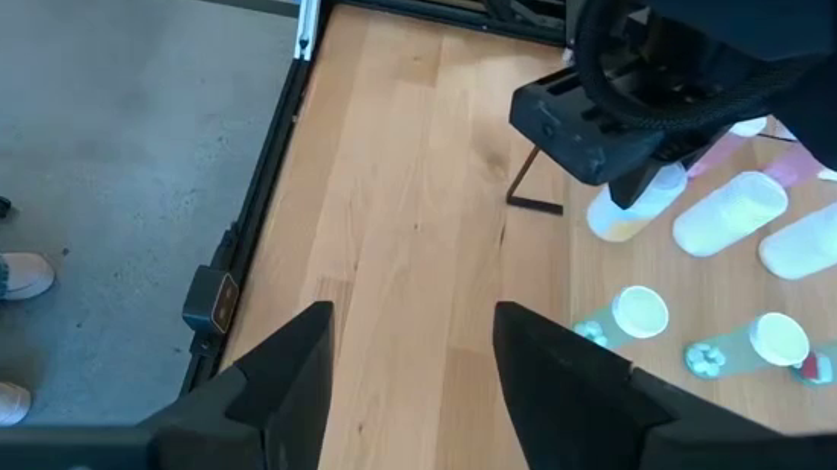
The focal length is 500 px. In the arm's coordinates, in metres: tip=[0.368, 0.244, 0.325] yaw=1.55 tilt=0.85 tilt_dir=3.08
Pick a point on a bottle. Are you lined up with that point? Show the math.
Bottle: pixel (810, 247)
Spot straight below the gripper: (357, 455)
Error right in the picture ≈ 0.279 m
Error up in the picture ≈ 0.109 m
Picture right, in the arm's axes = (cos(yaw), sin(yaw)) = (cos(1.55), sin(1.55)) = (0.021, 1.000)
Picture up, in the arm's axes = (-sin(yaw), cos(yaw)) = (-1.000, 0.021)
Move = error right * picture right + error up * picture up = 0.279 * (0.021, 1.000) + 0.109 * (-1.000, 0.021) = (-0.103, 0.281) m
Target = tip + move = (0.368, 0.244) + (-0.103, 0.281) = (0.265, 0.525) m
Length of the move = sqrt((-0.103)^2 + 0.281^2) = 0.299 m
Lined up (within 0.02 m)? 0.299 >= 0.02, so no
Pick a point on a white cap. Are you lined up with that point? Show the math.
White cap: pixel (641, 312)
Spot straight below the gripper: (357, 455)
Error right in the picture ≈ 0.138 m
Error up in the picture ≈ 0.052 m
Picture right, in the arm's axes = (cos(yaw), sin(yaw)) = (cos(1.55), sin(1.55)) = (0.021, 1.000)
Picture up, in the arm's axes = (-sin(yaw), cos(yaw)) = (-1.000, 0.021)
Move = error right * picture right + error up * picture up = 0.138 * (0.021, 1.000) + 0.052 * (-1.000, 0.021) = (-0.049, 0.139) m
Target = tip + move = (0.368, 0.244) + (-0.049, 0.139) = (0.319, 0.383) m
Length of the move = sqrt((-0.049)^2 + 0.139^2) = 0.147 m
Lined up (within 0.02 m)? 0.147 >= 0.02, so no
